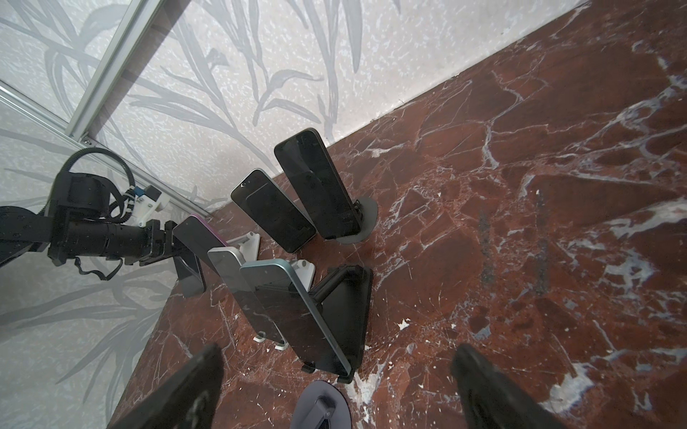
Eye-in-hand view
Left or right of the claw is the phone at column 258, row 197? left
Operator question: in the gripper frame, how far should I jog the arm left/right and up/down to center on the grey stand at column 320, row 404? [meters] 0.013 m to the left and 0.203 m down
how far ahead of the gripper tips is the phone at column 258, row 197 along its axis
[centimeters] 31.0 cm
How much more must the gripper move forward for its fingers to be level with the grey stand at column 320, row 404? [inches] 3.5 in
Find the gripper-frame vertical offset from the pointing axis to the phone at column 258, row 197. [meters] 0.067 m down
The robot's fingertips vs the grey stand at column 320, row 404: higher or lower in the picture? higher
